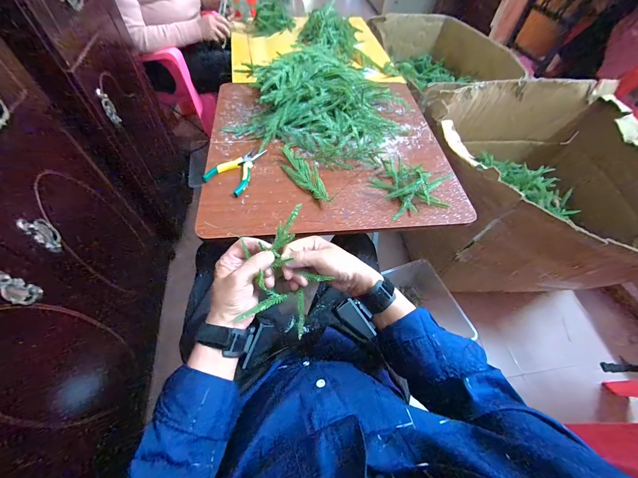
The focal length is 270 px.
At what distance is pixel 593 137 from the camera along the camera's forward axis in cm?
104.7

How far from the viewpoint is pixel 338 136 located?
2.091 ft

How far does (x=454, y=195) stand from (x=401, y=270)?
45.3 cm

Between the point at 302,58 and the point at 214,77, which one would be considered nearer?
the point at 302,58

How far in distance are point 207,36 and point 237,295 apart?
3.587 feet

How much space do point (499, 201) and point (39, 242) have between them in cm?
97.9

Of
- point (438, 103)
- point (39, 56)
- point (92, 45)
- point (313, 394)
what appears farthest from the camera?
point (438, 103)

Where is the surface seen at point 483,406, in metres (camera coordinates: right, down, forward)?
(0.190, 0.194, 0.312)

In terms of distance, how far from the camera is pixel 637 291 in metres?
0.902

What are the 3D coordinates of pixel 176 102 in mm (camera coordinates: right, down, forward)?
(-566, -542, 1067)

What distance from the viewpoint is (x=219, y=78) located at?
1.089 meters

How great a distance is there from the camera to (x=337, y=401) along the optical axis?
0.315m

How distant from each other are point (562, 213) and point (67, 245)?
54.48 inches

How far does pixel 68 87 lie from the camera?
55.1 centimetres

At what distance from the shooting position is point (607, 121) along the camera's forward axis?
97.7 cm

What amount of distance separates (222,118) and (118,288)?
51.1 cm

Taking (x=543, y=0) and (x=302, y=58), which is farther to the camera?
(x=543, y=0)

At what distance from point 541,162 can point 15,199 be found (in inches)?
70.96

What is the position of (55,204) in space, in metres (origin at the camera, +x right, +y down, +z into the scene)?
(-0.519, -0.067, 0.530)

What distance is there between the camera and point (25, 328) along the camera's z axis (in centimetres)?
44.6

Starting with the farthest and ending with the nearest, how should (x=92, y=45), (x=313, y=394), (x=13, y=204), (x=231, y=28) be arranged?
(x=231, y=28) > (x=92, y=45) > (x=13, y=204) > (x=313, y=394)

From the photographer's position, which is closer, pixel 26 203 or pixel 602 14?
pixel 26 203

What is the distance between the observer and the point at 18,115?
1.512 ft
